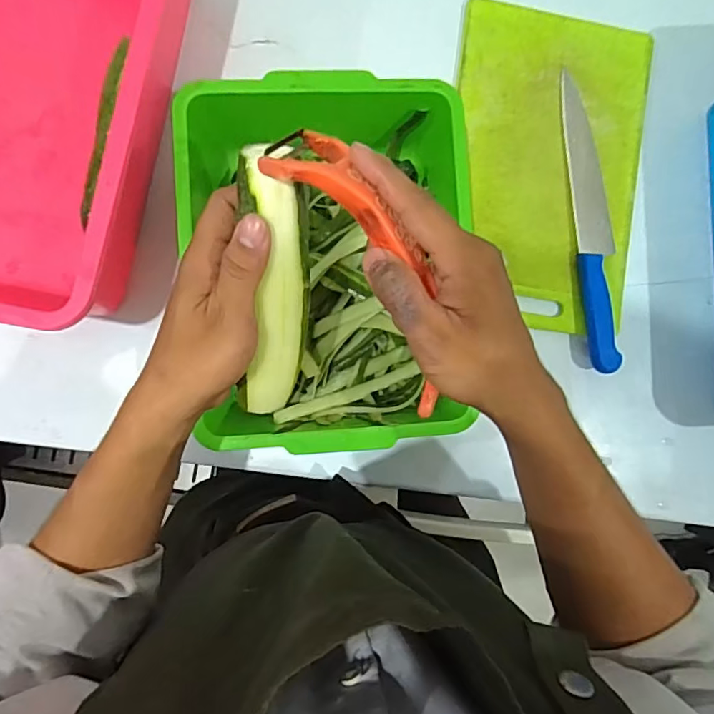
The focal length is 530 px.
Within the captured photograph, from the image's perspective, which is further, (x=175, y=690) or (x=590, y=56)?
(x=590, y=56)

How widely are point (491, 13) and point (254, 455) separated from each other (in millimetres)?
516

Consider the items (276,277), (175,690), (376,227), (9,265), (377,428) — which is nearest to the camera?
(175,690)

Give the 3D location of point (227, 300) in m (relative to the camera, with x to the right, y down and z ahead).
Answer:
(-0.070, -0.031, 0.288)

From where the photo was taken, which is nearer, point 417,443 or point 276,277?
point 276,277

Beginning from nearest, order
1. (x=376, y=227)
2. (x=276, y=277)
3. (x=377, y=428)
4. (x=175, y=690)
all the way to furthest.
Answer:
(x=175, y=690) → (x=376, y=227) → (x=276, y=277) → (x=377, y=428)

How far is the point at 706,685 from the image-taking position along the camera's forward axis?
0.289 metres

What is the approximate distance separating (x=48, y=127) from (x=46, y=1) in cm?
11.9

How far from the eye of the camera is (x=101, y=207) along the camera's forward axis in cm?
39.2

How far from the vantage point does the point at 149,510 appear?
333 millimetres

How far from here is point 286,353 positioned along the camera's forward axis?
0.341m

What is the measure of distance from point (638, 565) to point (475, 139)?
1.378ft

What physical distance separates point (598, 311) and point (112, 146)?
45.2cm

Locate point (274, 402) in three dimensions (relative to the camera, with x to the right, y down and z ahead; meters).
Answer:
(-0.056, 0.031, 0.361)

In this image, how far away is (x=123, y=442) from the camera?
0.307 m

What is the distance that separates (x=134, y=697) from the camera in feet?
0.673

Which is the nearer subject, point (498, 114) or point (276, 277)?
point (276, 277)

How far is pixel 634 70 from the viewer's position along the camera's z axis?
554 mm

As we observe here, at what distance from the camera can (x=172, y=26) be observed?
50.9 centimetres

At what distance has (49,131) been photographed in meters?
0.517

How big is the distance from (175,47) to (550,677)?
0.581 m

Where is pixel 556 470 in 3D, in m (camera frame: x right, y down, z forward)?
(0.114, 0.064, 0.294)

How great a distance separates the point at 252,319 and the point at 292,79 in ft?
0.795
